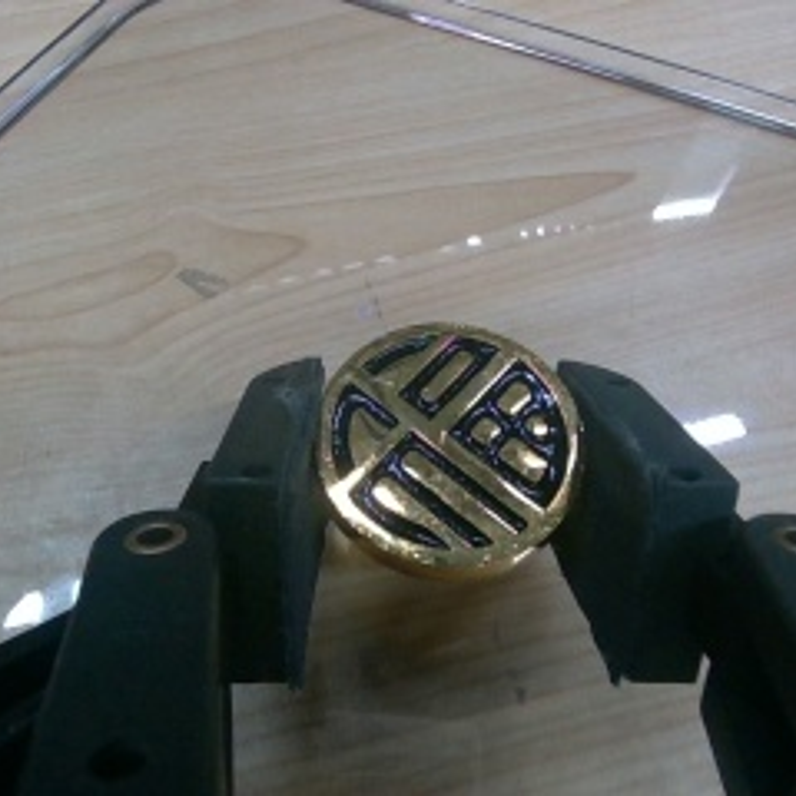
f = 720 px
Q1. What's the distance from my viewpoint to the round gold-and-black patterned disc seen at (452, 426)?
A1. 0.089 m

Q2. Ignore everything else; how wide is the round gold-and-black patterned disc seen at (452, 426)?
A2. 0.032 m

